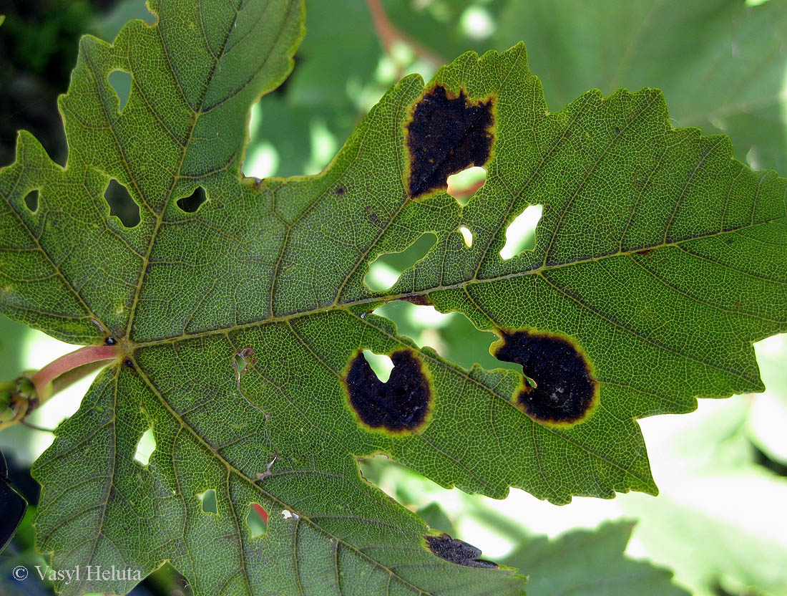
What's the range from the camera to the leaf midrib seen at (463, 284)? (Unit: centimeters) Digits only.
11.4
What's the range from the camera to the black tar spot lesion seen at (446, 138)? (Unit: centimeters) Digits only.
11.2
What's the range from the camera to the spot at (642, 139)? (Unit: centimeters) Digits only.
10.6
What's the range from the camera to the spot at (120, 377)? (Unit: centimeters) Digits only.
12.3
What's the range from the camera to the spot at (575, 468)? (Unit: centimeters) Digits only.
11.4
What's the range from the camera to the spot at (603, 148)? (Unit: centimeters) Digits only.
10.7
I'd like to know the distance between the black tar spot lesion seen at (446, 138) and the leaf midrib seen at (463, 284). (Unit: centimeters) Digits only.
2.2
Could you tell me how far apart the spot at (642, 139) and the spot at (603, 148) really are? (Unit: centimeters) Digits only.
0.5
